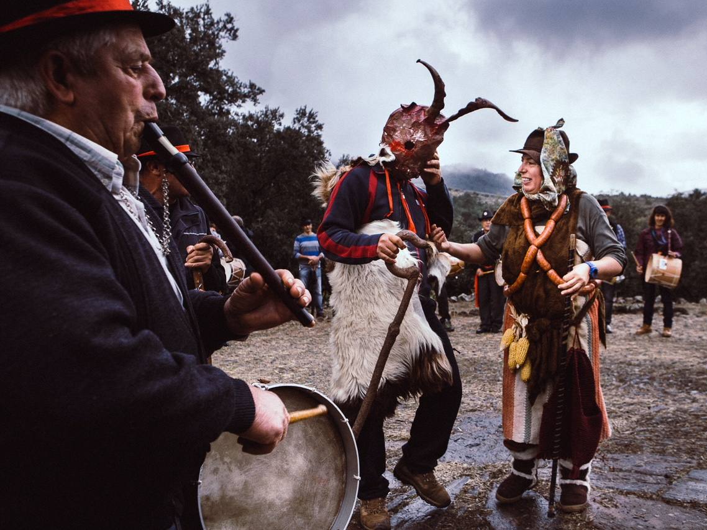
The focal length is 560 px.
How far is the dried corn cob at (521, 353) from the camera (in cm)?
351.2
